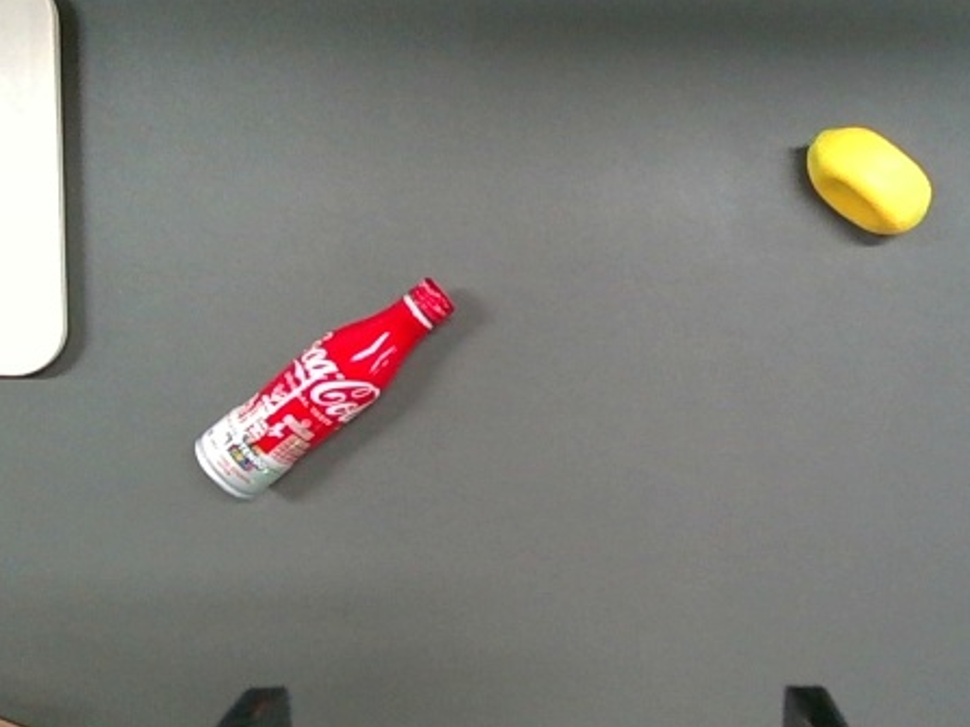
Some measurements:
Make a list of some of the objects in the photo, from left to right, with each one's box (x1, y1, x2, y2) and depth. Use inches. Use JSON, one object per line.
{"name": "red coca-cola bottle", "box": [195, 278, 454, 499], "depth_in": 20.5}
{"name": "yellow object", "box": [807, 126, 933, 234], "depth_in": 20.4}

